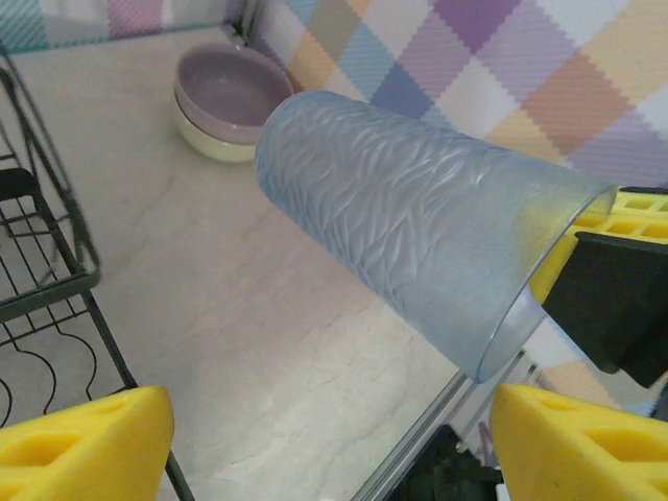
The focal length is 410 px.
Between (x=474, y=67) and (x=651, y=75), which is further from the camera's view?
(x=474, y=67)

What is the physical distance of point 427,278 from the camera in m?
0.14

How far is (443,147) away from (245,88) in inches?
20.34

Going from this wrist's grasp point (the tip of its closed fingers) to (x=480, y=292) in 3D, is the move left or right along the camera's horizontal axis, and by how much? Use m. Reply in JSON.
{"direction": "right", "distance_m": 0.046}

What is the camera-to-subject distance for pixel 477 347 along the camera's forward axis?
0.13m

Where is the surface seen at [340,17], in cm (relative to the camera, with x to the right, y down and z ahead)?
(2.0, -37.4, 64.9)

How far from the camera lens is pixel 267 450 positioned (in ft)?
1.49

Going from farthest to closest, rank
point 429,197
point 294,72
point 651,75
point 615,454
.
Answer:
point 294,72, point 651,75, point 429,197, point 615,454

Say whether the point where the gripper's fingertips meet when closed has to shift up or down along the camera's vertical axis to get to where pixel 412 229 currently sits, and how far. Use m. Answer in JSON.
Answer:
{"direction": "up", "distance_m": 0.043}

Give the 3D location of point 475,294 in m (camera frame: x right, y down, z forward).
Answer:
(0.046, 0.013, 0.127)

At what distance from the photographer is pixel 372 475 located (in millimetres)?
487

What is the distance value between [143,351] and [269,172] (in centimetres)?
33.2

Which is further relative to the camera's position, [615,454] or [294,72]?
[294,72]

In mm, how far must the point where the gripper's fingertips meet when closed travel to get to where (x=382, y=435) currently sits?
472

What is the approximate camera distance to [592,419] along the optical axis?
0.236ft

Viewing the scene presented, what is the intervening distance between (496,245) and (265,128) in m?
0.13

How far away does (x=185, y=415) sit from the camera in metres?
0.43

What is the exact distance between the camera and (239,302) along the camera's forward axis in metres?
0.52

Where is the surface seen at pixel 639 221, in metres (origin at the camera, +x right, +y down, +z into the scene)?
(0.110, -0.011, 0.144)

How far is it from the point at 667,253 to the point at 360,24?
2.035 feet

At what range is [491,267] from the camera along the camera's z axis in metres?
0.12

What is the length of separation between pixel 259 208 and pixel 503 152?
473mm

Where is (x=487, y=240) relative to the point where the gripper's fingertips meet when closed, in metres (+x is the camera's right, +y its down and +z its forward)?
(0.049, -0.039, 0.035)

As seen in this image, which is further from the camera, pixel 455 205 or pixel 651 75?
pixel 651 75

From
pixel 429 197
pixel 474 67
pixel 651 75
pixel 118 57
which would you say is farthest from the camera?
pixel 118 57

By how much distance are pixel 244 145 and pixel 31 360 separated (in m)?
0.34

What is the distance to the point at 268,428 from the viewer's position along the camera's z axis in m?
0.46
